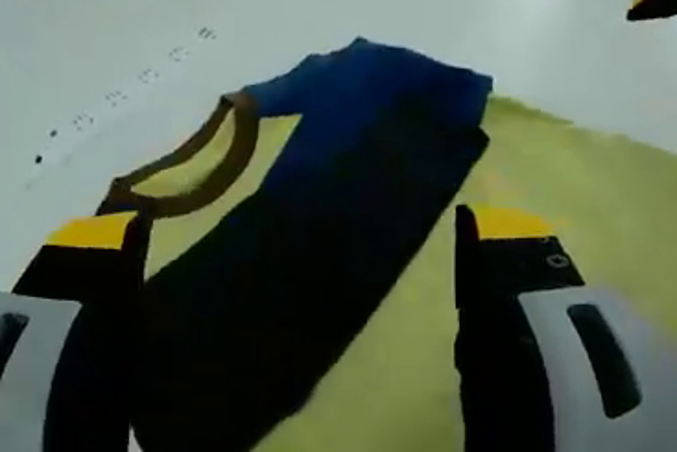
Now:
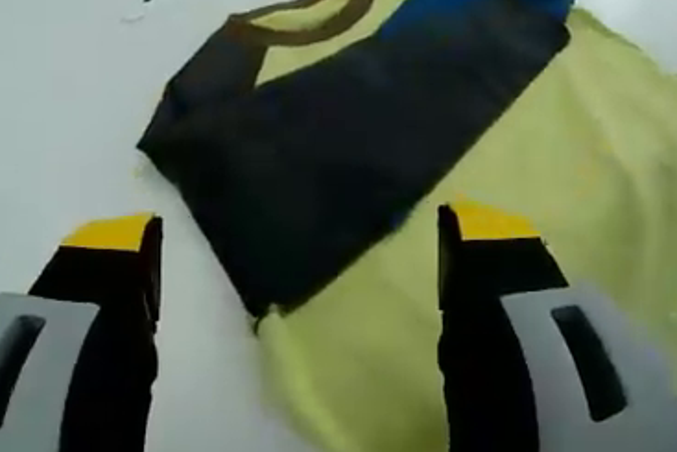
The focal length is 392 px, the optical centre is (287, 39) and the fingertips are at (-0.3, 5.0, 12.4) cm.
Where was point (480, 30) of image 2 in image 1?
[380, 159]
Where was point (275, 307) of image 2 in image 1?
out of view
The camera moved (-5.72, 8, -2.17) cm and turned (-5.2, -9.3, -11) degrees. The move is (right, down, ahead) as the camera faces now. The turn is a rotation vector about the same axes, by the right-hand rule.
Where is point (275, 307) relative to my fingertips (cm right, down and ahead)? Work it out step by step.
Same point in image 1: out of view, so can't triangulate
Estimated depth ≈ 14.3 cm
Right of the camera ≈ -0.5 cm
Down from the camera ≈ 11.8 cm
Offset = (right, down, depth) - fingertips = (-0.5, 11.8, 14.3) - (-0.3, 5.0, 12.4) = (-0.2, 6.8, 1.9) cm
Would the fingertips close on that exact spot? no
